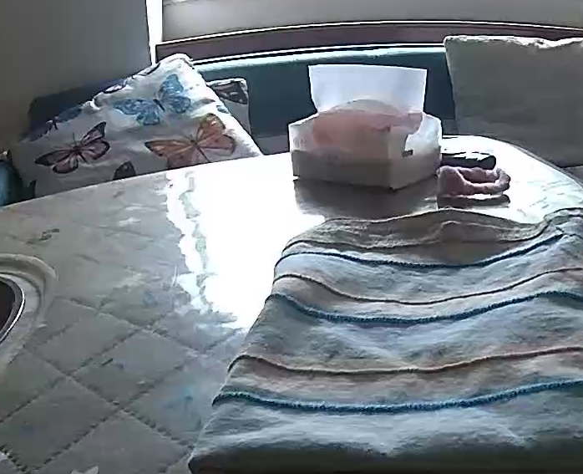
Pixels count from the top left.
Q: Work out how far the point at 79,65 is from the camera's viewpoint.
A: The point at 79,65 sits about 198.1 centimeters away.
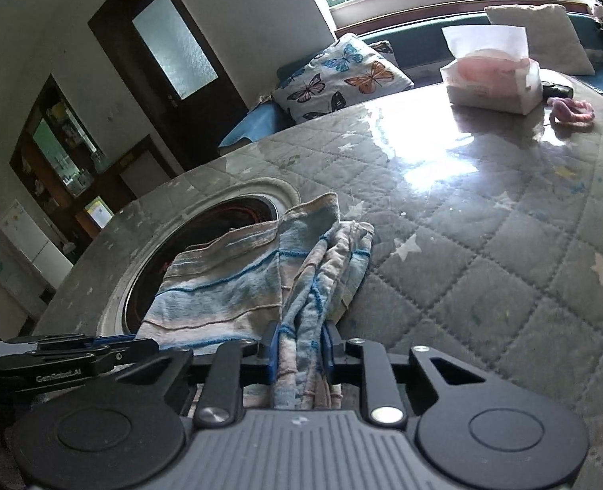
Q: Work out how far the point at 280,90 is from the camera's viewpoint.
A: The point at 280,90 sits about 147.2 centimeters away.
